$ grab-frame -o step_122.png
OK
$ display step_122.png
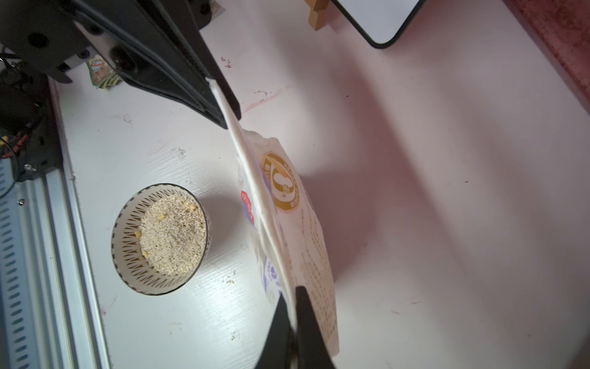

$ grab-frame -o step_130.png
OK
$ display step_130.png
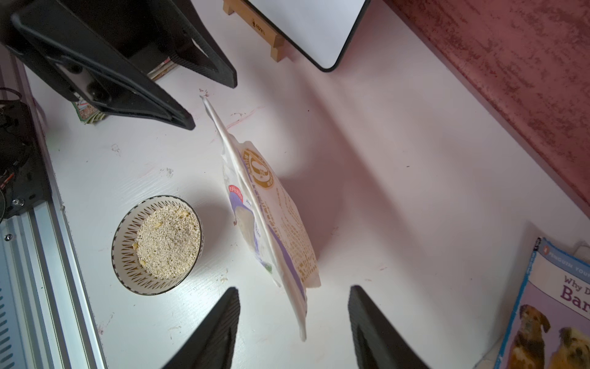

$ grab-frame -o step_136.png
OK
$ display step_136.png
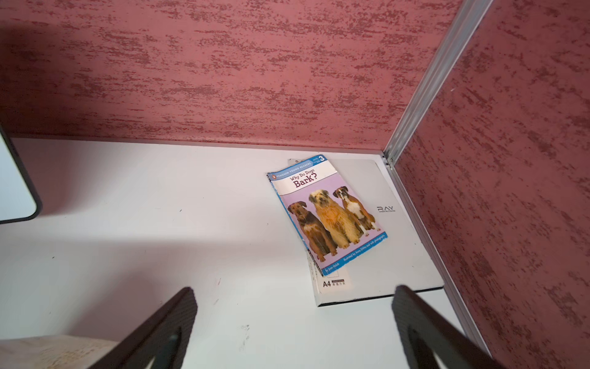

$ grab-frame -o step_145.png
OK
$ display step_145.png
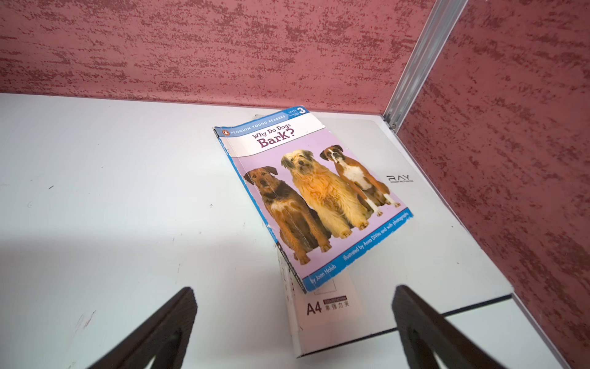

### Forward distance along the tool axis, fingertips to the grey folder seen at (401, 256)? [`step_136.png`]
231mm

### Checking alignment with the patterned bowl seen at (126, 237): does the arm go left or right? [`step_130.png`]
left

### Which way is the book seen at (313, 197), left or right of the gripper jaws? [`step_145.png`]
right

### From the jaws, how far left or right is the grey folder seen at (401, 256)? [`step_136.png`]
right 208mm

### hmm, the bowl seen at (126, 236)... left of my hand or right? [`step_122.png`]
left

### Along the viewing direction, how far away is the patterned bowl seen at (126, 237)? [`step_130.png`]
275mm

